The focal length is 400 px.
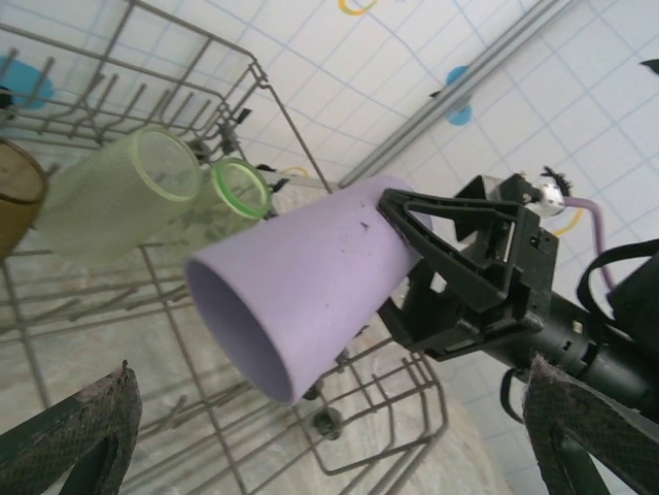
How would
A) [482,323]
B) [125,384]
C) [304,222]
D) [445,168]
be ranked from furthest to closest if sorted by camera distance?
[445,168] > [482,323] > [304,222] > [125,384]

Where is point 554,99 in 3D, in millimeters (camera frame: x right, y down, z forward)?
(383, -253, 676)

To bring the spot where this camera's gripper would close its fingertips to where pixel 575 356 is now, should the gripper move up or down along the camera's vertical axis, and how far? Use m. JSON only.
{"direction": "down", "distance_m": 0.029}

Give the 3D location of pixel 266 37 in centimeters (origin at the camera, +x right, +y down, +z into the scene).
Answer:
(-7.4, -25.3, 47.9)

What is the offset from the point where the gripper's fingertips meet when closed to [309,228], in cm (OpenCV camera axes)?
(-1.1, -4.3, 10.4)

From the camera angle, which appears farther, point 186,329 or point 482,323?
point 186,329

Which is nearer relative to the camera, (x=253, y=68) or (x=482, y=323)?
(x=482, y=323)

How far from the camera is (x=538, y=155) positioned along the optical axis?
2.281 feet

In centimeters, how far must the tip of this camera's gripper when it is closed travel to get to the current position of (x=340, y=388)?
44.2

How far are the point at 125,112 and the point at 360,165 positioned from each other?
503mm

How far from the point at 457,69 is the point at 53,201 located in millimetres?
679

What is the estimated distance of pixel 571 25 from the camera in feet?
2.148

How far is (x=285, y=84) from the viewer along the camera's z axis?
1.846ft

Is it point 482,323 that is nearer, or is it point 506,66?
point 482,323

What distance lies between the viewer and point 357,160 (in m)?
0.850

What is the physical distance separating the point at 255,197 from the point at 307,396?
0.233 meters

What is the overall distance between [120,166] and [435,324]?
22.9cm

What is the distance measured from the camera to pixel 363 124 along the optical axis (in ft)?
2.435

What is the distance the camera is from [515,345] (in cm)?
23.3

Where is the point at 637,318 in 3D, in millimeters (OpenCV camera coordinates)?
(174, 39, 225)

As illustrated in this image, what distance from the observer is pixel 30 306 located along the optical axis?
0.318 meters

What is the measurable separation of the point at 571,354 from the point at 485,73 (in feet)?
2.069

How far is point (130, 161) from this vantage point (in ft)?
0.860

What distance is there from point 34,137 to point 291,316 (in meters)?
0.398

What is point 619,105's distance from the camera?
62.4 cm

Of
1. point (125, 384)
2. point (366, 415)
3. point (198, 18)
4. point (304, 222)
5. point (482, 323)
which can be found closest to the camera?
point (125, 384)

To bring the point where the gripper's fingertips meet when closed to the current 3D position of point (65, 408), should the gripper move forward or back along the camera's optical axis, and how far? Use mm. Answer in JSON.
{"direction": "back", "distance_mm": 24}
